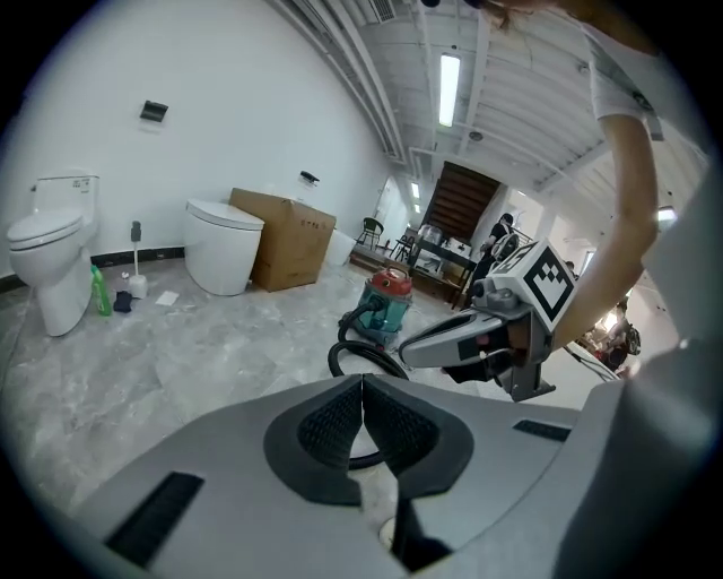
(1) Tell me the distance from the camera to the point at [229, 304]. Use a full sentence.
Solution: From the viewpoint of this photo, the point at [229, 304] is 0.85 metres away.
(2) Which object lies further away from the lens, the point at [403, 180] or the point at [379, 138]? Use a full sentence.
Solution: In this photo, of the point at [403, 180] and the point at [379, 138], the more distant one is the point at [403, 180].
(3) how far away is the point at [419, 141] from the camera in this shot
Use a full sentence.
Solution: In this image, the depth of the point at [419, 141] is roughly 2.64 metres.
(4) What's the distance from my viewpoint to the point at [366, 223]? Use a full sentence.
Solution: The point at [366, 223] sits 3.90 metres from the camera.
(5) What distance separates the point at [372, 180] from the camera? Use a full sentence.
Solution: The point at [372, 180] lies at roughly 3.44 metres from the camera.
